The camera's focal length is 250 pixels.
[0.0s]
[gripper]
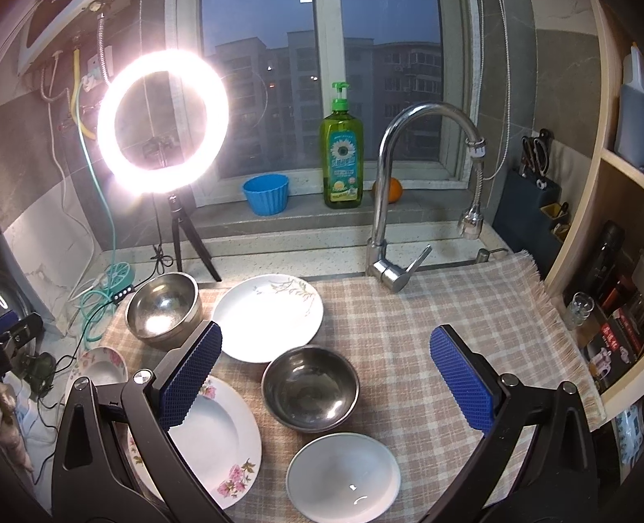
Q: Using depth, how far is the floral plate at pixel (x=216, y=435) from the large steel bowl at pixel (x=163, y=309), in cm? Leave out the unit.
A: 24.1
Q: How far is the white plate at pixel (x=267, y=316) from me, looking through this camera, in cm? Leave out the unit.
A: 41.0
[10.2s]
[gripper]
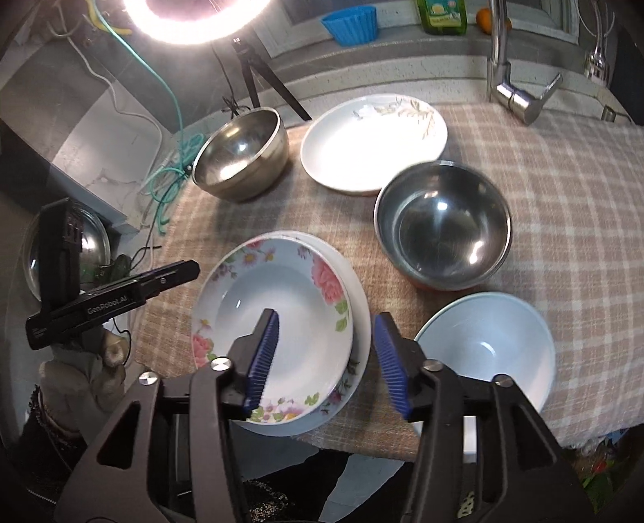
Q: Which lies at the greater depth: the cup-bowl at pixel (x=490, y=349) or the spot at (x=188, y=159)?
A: spot at (x=188, y=159)
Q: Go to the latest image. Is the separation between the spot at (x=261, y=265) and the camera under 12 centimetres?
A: Nope.
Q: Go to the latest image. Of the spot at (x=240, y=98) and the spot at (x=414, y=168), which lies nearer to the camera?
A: spot at (x=414, y=168)
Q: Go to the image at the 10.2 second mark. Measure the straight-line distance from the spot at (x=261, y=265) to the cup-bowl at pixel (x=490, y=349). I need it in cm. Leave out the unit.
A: 22.7
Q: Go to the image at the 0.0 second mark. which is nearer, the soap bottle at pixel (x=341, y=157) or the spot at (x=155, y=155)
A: spot at (x=155, y=155)
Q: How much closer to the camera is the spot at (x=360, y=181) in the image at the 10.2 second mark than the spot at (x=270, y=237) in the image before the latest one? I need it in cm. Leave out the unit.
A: 29.5
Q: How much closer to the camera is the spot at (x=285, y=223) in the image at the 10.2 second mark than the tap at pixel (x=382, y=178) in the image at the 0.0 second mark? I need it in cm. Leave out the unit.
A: 5.6
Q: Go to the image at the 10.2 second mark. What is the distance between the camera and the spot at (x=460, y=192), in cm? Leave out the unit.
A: 18.9
